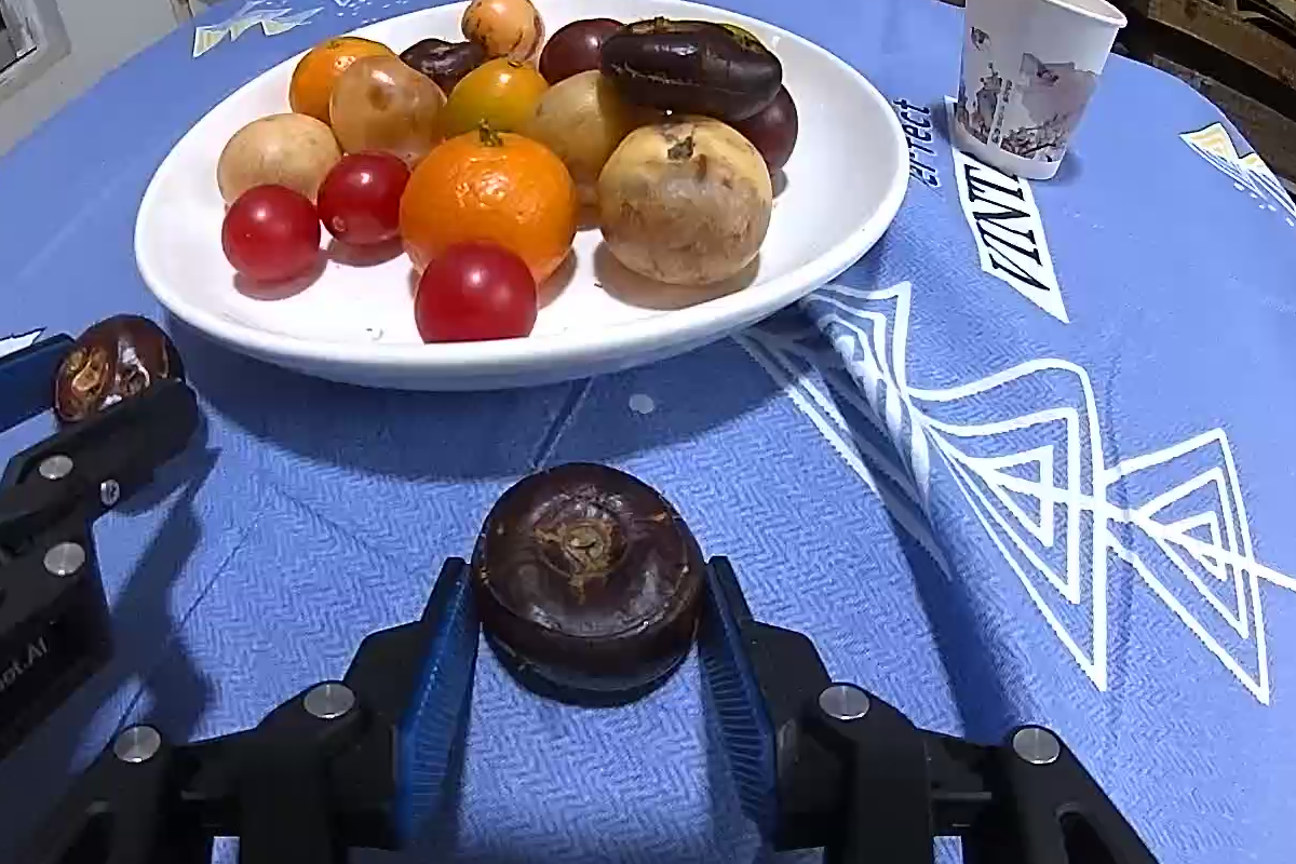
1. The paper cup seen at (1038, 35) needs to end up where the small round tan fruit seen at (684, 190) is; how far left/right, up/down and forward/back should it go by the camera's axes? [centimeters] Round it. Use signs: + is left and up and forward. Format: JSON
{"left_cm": 15, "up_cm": -9, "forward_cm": -3}
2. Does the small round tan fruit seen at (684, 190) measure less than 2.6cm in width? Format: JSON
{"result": false}
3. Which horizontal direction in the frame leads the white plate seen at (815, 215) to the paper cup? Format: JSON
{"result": "right"}
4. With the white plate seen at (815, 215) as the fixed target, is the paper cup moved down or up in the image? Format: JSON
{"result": "down"}
